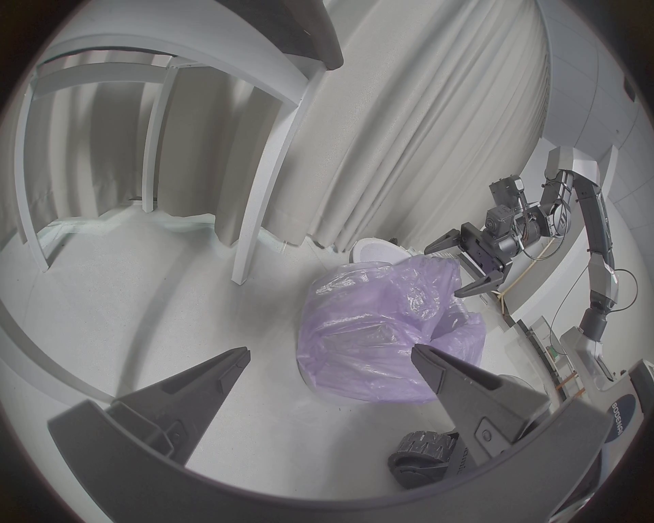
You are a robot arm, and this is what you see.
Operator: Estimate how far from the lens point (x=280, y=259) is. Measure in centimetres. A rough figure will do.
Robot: 51 centimetres
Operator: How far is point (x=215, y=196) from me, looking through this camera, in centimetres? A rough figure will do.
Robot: 42 centimetres
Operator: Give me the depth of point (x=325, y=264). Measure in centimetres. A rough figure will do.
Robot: 60 centimetres
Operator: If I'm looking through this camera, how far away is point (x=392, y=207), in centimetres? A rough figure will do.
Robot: 75 centimetres
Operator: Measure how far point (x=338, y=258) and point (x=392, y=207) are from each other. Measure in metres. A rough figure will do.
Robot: 0.36 metres
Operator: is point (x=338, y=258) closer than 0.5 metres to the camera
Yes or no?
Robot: No
